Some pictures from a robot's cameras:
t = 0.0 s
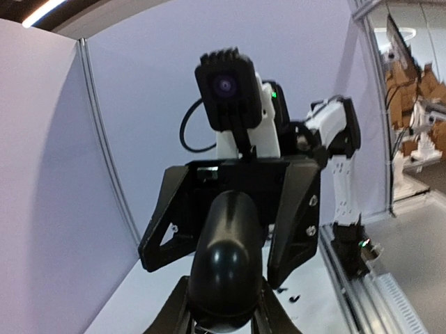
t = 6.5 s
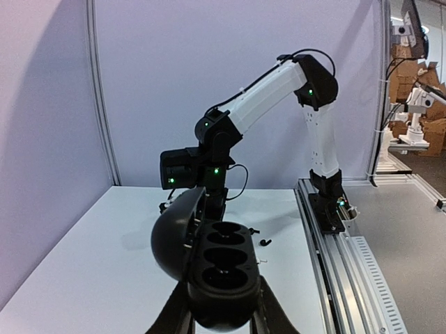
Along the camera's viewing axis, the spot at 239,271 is 8.0 cm out.
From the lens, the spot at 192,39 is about 70.2 cm away.
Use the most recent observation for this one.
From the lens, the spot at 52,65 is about 55.1 cm away.
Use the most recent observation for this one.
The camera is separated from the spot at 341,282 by 41.7 cm.
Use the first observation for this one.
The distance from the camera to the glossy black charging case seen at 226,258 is 7.3 cm.
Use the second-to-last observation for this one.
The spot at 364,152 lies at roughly 72.6 cm from the camera.
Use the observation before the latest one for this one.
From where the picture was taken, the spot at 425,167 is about 98.4 cm away.
